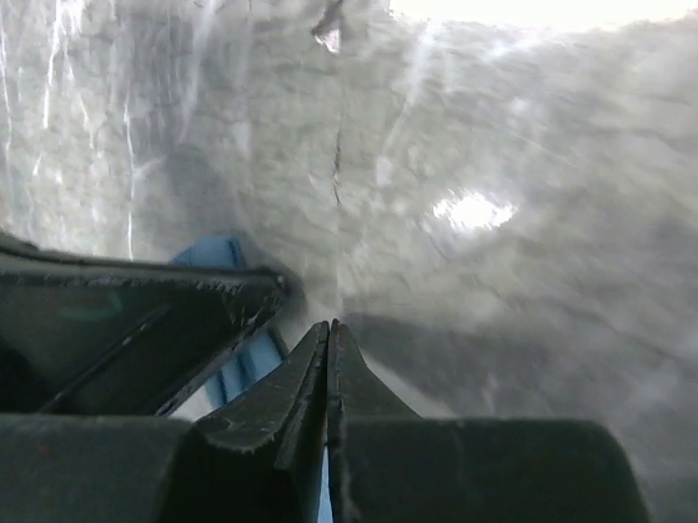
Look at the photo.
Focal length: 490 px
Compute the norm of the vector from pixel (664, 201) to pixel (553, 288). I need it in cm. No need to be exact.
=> Approximately 3 centimetres
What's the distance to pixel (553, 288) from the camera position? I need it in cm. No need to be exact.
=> Approximately 11 centimetres
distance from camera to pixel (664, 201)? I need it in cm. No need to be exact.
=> Approximately 9 centimetres
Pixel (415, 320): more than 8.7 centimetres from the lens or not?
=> Yes
